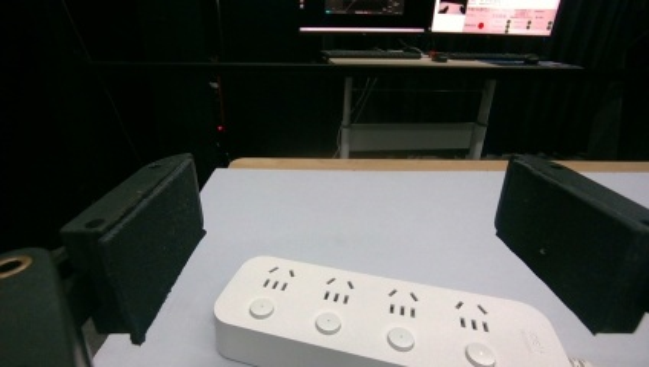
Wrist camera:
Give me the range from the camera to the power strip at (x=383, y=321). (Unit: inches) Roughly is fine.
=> Depth: 8 in.
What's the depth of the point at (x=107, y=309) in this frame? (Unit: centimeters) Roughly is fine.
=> About 6 cm from the camera.
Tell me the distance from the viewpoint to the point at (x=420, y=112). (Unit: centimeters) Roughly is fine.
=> The depth is 219 cm.
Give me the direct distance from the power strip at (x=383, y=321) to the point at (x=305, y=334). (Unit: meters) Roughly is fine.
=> Estimated: 0.05 m.
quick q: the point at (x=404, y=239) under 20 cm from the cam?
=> No
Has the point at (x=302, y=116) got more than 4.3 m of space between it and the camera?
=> No
